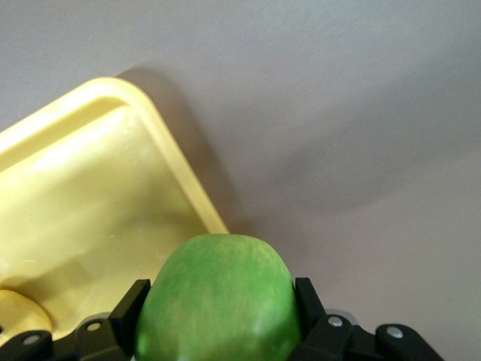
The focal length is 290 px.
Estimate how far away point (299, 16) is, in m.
0.217
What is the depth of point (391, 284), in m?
0.316
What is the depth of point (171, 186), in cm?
26.9
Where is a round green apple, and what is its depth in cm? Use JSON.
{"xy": [221, 301], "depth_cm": 11.4}
